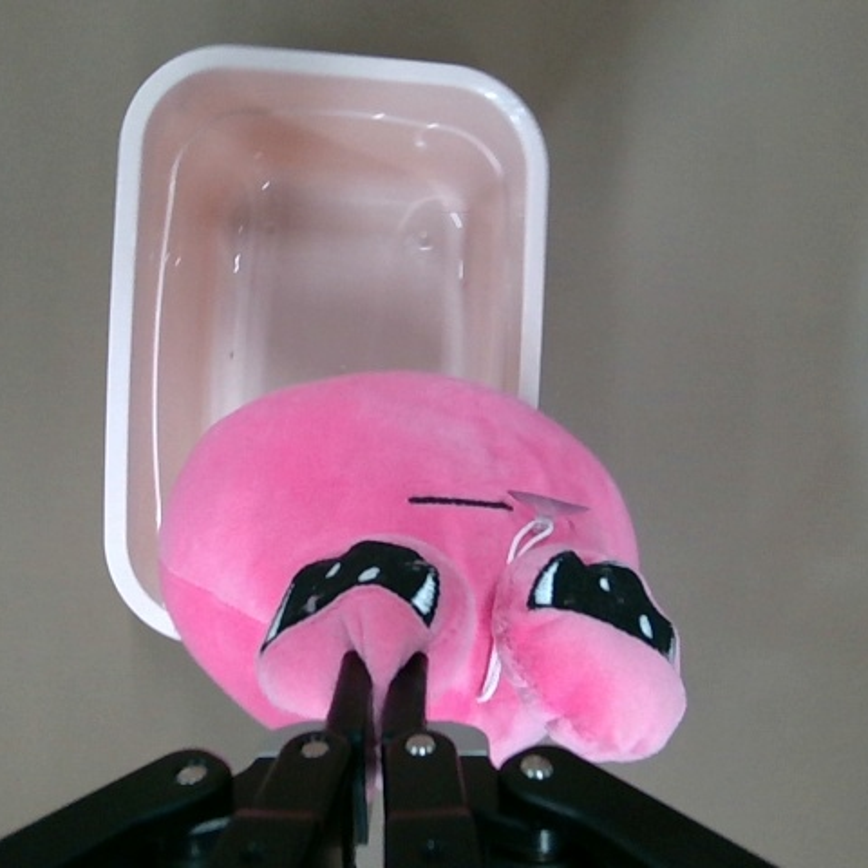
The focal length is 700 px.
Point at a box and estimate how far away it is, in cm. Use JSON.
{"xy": [138, 360], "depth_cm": 38.2}
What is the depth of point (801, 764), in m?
0.559
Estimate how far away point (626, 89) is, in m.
0.529
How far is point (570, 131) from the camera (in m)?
0.527
